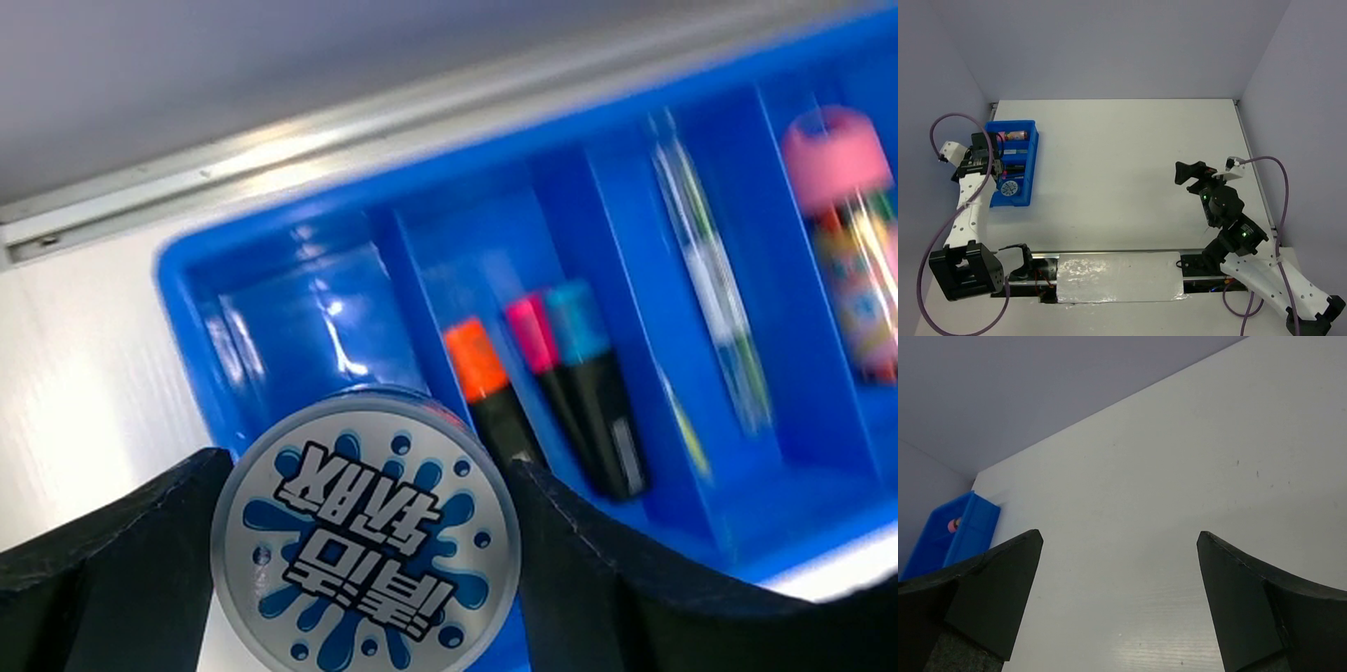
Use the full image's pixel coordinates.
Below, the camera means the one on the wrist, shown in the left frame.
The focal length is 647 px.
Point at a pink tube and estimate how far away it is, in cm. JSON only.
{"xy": [845, 230], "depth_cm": 29.7}
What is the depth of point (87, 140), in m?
0.281
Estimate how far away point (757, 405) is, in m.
0.324
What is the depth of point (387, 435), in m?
0.127
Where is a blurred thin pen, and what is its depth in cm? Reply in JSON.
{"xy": [707, 262], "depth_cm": 31.6}
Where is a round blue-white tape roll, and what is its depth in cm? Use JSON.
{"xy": [367, 564], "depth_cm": 12.8}
